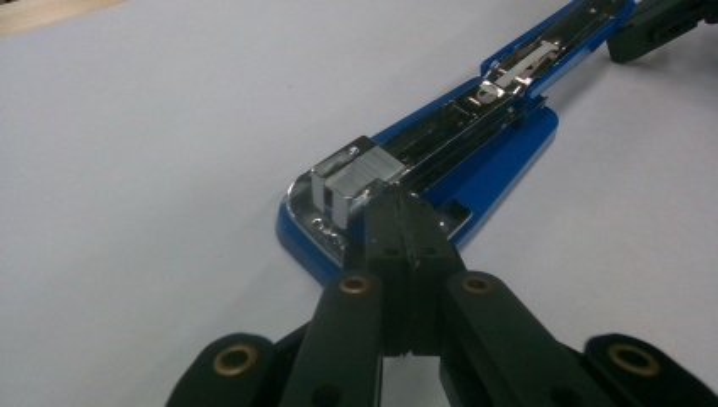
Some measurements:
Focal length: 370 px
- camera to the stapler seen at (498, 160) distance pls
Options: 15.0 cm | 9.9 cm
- 15.0 cm
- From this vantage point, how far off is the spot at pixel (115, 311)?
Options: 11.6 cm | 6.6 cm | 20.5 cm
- 11.6 cm
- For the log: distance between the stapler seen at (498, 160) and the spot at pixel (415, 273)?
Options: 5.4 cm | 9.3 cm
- 9.3 cm
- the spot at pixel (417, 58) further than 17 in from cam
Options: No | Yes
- No
